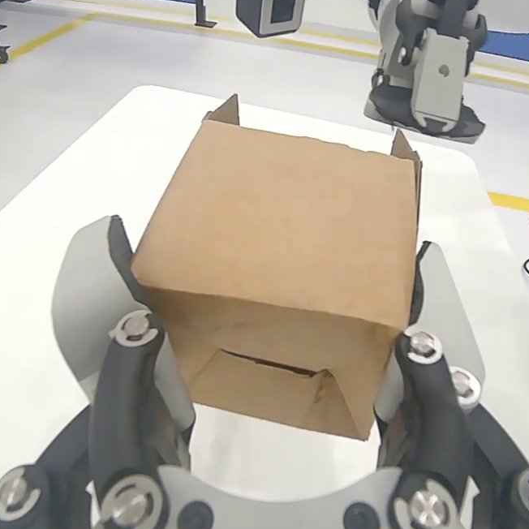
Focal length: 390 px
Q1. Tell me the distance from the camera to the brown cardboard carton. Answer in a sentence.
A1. I'd estimate 0.115 m.

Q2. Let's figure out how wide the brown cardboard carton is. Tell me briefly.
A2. Best guess: 0.076 m.

